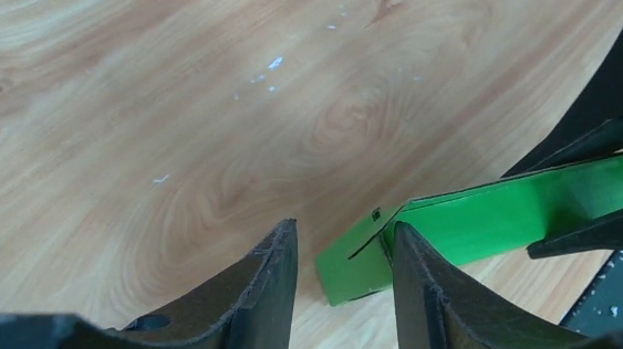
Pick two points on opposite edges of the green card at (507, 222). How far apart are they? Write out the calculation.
Actual size ~ 2.5 cm
Endpoints: (494, 182), (515, 247)
Size in the image = sqrt((515 - 494)**2 + (247 - 182)**2) = 68 px
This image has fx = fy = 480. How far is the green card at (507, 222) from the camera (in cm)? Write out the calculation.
Depth = focal length * actual size / size in the image = 480 * 2.5 / 68 = 17.6 cm
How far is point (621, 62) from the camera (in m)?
0.13
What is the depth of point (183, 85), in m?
0.22
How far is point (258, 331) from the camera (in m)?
0.08
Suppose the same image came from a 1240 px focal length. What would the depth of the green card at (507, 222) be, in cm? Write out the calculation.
Depth = focal length * actual size / size in the image = 1240 * 2.5 / 68 = 45.6 cm
